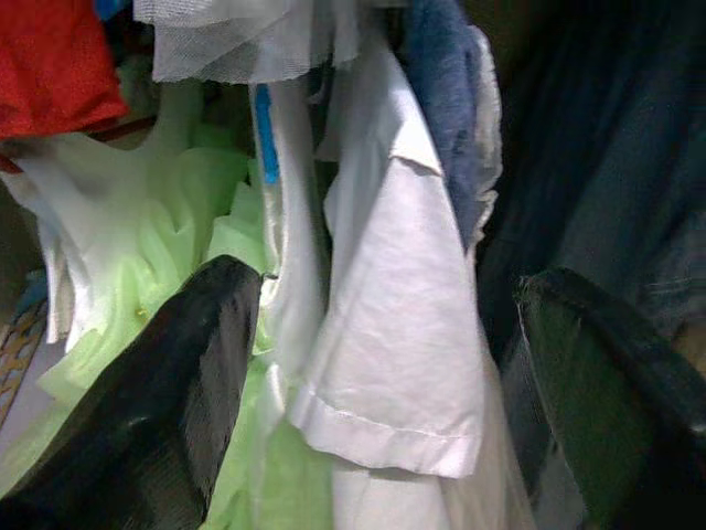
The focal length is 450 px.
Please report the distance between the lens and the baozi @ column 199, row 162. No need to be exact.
Not visible.
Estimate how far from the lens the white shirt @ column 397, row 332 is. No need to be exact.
19 cm.
